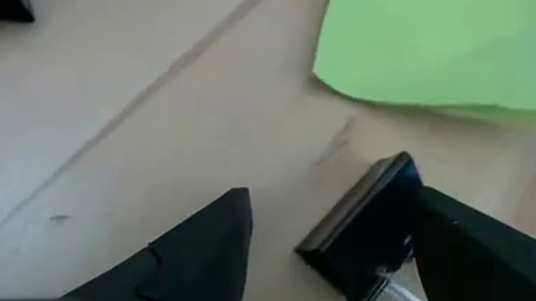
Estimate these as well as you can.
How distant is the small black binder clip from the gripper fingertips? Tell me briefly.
Around 0.4 inches, I'd say.
